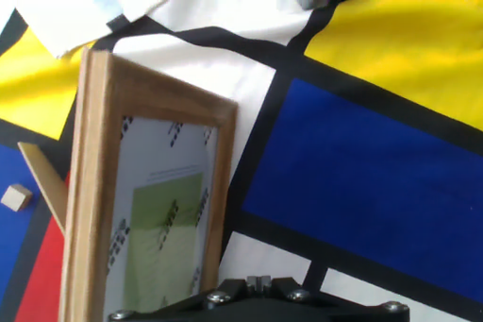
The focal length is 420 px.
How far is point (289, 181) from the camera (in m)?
0.482
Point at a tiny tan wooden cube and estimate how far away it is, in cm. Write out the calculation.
Pixel: (15, 199)
Edge pixels: (10, 208), (23, 187)
Apparent size = √((23 - 10)² + (208 - 187)²) = 25 px
True size ≈ 2.5 cm
Distance = focal length × true size / apparent size = 420 × 2.5 / 25 = 42.0 cm
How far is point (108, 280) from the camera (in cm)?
24.8
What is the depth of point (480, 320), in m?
0.511
